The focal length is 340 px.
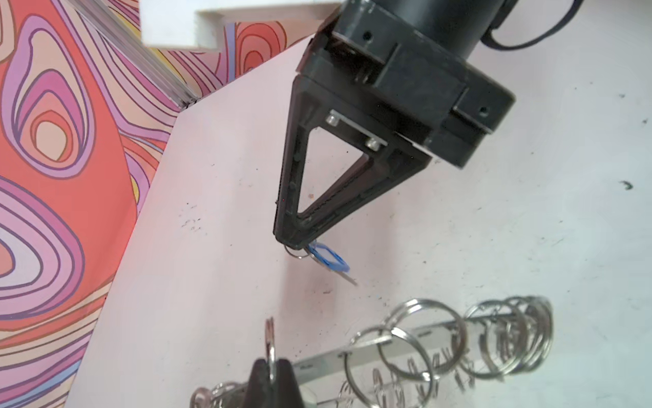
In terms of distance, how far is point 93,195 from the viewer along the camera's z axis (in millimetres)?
563

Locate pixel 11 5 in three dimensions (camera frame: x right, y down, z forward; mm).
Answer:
(-536, -316, 492)

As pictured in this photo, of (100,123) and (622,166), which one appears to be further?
(100,123)

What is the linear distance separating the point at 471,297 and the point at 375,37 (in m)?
0.212

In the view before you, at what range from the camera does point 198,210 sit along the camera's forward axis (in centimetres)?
50.1

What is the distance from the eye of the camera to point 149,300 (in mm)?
456

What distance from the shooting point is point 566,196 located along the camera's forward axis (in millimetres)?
271

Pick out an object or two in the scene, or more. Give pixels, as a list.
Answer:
- blue-tagged key [329,259]

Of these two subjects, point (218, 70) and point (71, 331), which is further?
point (218, 70)

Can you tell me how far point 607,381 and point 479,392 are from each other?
0.208 ft

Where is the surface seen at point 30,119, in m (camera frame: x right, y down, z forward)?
(-0.491, -0.130, 0.493)

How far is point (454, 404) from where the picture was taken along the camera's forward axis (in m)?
0.243

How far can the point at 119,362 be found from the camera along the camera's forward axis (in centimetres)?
42.6

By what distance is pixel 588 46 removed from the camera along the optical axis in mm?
318

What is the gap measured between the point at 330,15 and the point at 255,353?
0.292 metres

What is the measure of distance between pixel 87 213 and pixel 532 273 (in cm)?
62.8

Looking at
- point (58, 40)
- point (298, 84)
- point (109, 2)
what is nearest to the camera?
point (298, 84)

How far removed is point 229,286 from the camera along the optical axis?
0.391m
